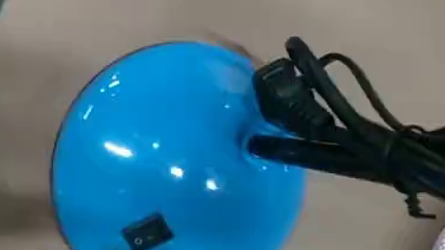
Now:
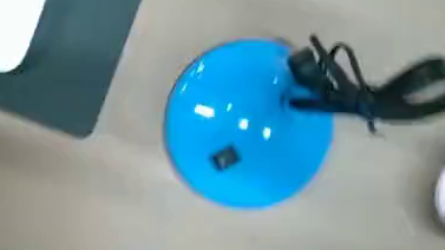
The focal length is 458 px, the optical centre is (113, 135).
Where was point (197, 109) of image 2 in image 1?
[106, 147]
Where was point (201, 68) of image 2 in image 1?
[116, 81]
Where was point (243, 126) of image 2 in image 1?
[175, 180]
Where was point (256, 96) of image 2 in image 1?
[199, 130]
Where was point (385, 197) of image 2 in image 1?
out of view
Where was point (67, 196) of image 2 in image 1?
out of view
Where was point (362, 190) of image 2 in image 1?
out of view
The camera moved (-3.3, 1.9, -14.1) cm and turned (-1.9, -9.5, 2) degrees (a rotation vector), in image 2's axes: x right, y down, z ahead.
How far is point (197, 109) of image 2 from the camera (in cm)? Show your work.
Match in image 1: (106, 147)
Lens distortion: small
Corrected for the turn = (106, 147) rotated by (1.9, 9.5, -2) degrees = (183, 131)
Parallax in y = 131 - 109 = 22 px
Pixels from centre = 131 - 135 = -4 px
Depth = (focal length · move down - pixels from centre · move ahead) / parallax = (458 · 1.9 - (-4) · (-14.1)) / 22 = (870.2 - 56.4) / 22 = 813.8 / 22 = 37.0 cm
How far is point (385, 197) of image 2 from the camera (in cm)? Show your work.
Match in image 1: out of view, so can't triangulate
Depth ≈ 39.1 cm
